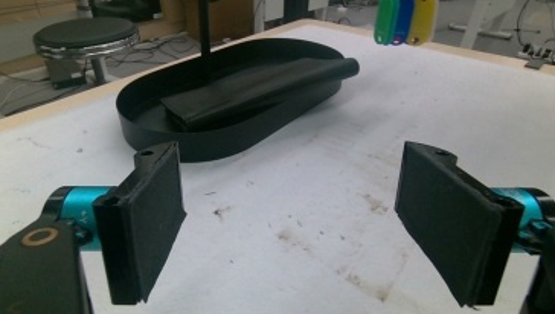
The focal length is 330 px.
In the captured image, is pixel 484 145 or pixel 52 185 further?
pixel 484 145

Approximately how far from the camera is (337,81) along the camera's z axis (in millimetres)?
401

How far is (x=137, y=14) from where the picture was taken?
2611mm

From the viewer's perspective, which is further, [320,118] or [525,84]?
[525,84]

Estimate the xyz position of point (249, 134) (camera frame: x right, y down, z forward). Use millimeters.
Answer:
(-26, -20, 296)

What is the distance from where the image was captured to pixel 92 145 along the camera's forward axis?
0.301 metres

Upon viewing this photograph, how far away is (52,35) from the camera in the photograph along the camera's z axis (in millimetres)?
980

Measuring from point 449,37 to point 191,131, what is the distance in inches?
124.97

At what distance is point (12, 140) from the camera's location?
0.995ft

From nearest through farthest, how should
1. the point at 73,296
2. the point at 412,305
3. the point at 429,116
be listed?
the point at 73,296 → the point at 412,305 → the point at 429,116

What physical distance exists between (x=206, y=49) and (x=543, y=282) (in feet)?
1.283

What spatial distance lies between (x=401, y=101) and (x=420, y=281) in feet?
0.809

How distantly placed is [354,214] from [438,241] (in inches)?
6.11

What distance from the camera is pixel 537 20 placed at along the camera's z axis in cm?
293.1

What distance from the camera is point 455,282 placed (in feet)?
0.266

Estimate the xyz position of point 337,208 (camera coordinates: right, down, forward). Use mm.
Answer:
(44, 38, 246)

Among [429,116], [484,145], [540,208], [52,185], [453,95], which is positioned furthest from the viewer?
[453,95]

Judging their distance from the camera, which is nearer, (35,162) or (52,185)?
(52,185)

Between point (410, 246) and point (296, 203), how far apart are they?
82mm

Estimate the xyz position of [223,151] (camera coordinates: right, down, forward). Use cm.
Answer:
(-4.7, -0.5, 28.7)

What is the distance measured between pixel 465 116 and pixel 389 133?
0.328ft

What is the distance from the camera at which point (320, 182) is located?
270 millimetres

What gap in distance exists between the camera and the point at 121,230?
0.068m
